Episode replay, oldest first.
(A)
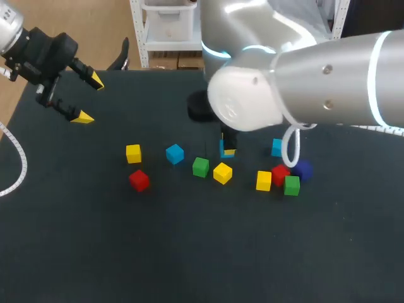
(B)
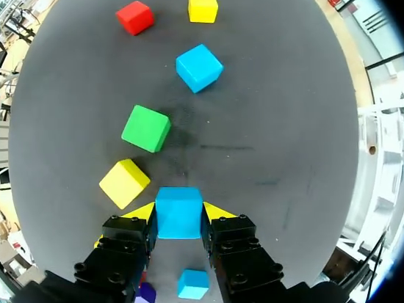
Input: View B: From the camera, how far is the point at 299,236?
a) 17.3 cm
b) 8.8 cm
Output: a)
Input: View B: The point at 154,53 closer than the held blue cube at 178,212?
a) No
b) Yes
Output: a)
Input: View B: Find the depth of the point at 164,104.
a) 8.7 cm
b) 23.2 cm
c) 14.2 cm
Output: c)
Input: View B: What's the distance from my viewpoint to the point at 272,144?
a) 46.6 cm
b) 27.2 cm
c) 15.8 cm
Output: c)
